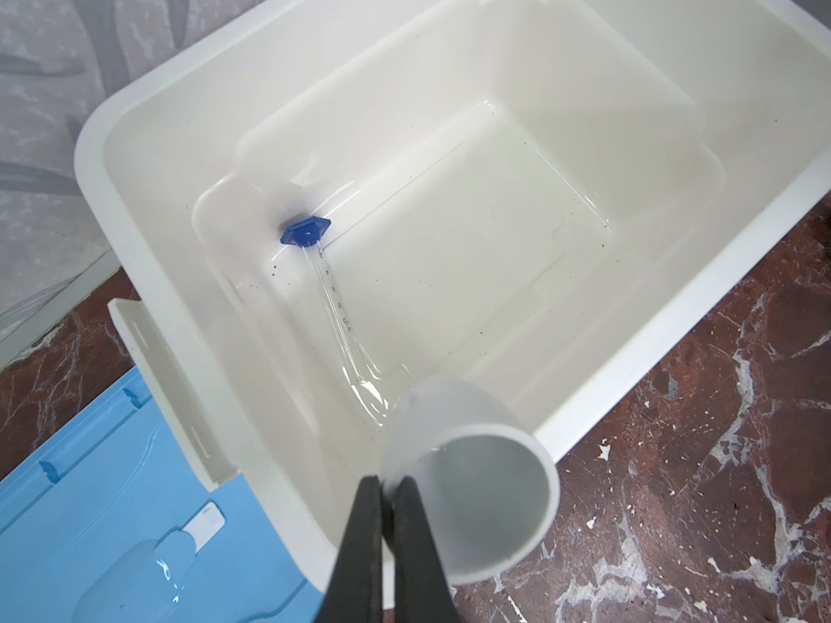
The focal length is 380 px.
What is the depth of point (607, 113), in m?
0.282
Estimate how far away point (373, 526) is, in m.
0.076
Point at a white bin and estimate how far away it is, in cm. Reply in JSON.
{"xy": [561, 129], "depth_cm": 32.9}
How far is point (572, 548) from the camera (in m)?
0.282
